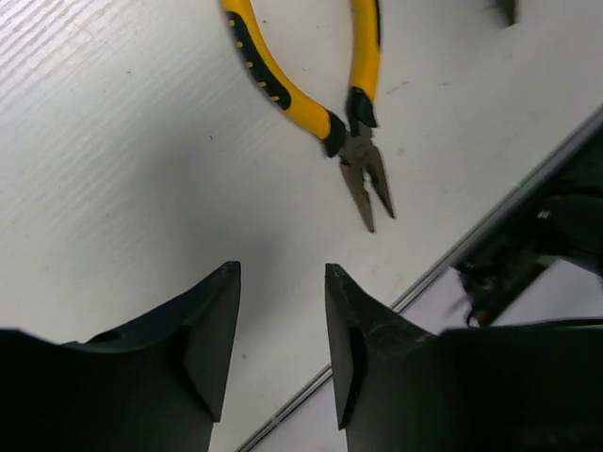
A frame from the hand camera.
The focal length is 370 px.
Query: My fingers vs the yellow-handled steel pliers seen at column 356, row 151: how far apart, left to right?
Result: 4.0 cm to the right
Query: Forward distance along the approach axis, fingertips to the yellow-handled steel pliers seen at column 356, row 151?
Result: approx. 8.7 cm
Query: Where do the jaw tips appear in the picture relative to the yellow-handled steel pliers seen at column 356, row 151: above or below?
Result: below
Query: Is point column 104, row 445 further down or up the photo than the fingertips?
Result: down
